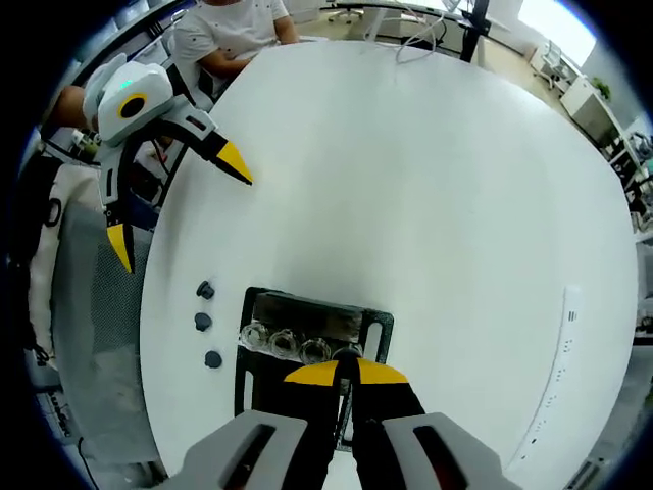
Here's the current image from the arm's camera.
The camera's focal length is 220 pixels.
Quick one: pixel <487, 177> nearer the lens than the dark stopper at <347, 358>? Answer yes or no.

no

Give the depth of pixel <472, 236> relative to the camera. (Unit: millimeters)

approx. 190 millimeters

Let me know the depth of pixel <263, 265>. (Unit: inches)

approx. 7.8 inches

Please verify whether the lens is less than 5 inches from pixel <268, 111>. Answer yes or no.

no

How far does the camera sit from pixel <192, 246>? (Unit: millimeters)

approx. 210 millimeters

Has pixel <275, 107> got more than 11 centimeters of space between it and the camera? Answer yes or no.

yes

